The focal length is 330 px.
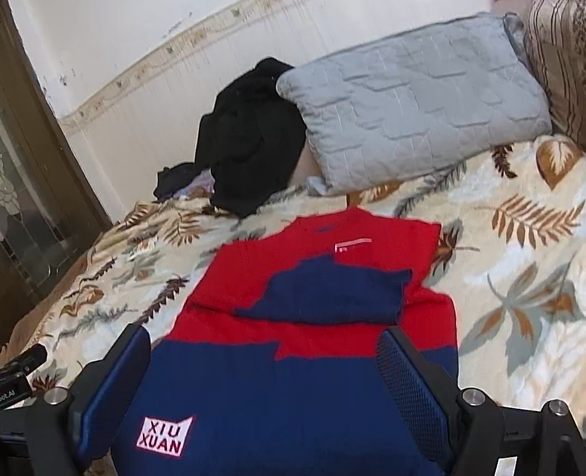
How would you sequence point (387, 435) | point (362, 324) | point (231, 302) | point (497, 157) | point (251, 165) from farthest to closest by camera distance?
1. point (251, 165)
2. point (497, 157)
3. point (231, 302)
4. point (362, 324)
5. point (387, 435)

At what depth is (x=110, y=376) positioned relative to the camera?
7.6 centimetres

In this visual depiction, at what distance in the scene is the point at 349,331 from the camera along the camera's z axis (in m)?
0.374

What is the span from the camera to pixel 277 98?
36.96 inches

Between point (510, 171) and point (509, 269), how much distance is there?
0.832 feet

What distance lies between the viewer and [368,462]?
22.8 cm

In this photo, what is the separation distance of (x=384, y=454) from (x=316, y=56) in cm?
106.5

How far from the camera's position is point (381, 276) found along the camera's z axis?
41.7cm

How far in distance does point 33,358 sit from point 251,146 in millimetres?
723

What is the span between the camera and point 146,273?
71.4 centimetres

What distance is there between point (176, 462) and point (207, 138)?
0.980m

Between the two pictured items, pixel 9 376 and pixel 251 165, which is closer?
pixel 9 376

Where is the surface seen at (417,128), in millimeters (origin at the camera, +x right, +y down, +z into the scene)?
(252, -216, 607)

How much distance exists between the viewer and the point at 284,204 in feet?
2.475

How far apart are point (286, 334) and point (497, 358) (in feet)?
0.824

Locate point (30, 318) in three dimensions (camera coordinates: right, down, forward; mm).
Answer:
(-703, 225, 674)

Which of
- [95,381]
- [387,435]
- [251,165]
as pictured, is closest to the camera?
[95,381]

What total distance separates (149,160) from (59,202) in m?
0.463

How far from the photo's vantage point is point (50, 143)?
1.176 metres

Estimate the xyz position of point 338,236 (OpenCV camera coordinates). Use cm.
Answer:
(7.8, -0.2, 56.0)

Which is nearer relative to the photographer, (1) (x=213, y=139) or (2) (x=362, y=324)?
(2) (x=362, y=324)

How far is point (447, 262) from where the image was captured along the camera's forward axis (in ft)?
1.386
